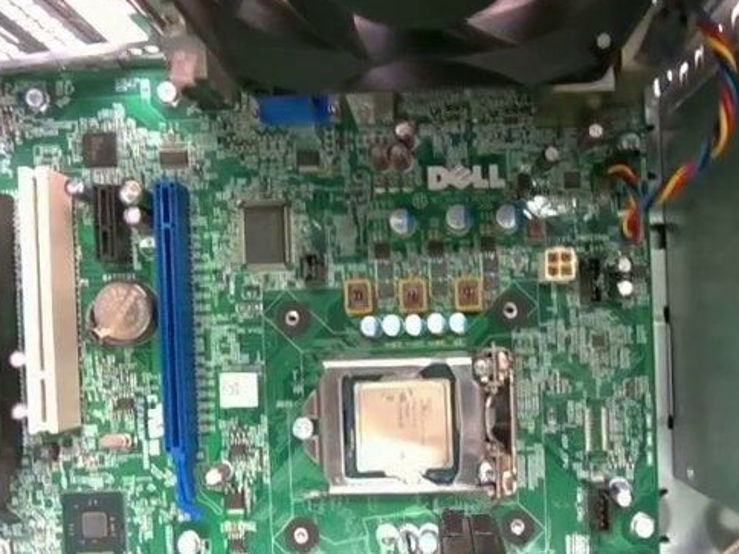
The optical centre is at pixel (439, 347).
Tell me the coordinates of the round coin battery in the camera's frame of reference, where the axes are x right, y down, z forward, in mm.
=> (-109, -12, 203)
